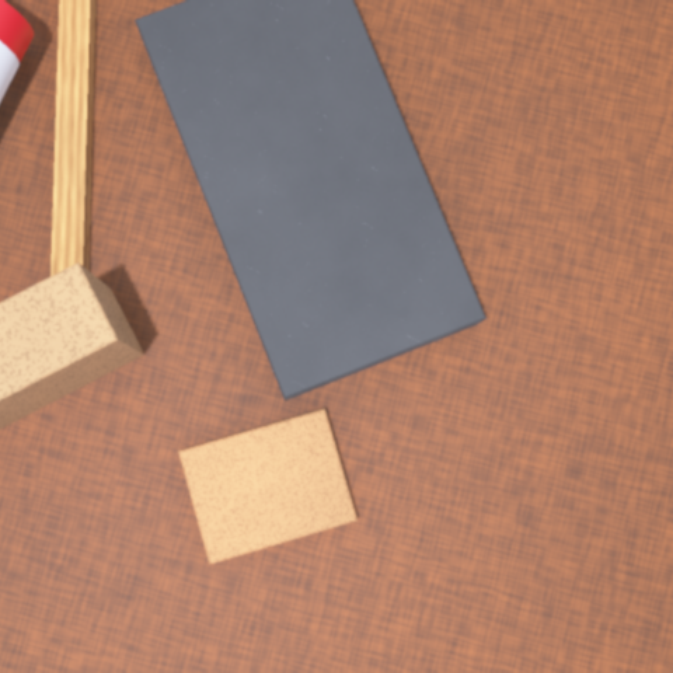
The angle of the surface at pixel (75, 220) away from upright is 90°.
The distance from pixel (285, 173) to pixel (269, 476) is 13.3 cm.
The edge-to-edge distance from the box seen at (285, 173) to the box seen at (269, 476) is 0.8 cm.
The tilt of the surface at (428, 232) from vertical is 90°.
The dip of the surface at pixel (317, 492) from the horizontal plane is 0°.
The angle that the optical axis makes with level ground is 84°.
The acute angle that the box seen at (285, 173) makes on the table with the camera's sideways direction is 68°.
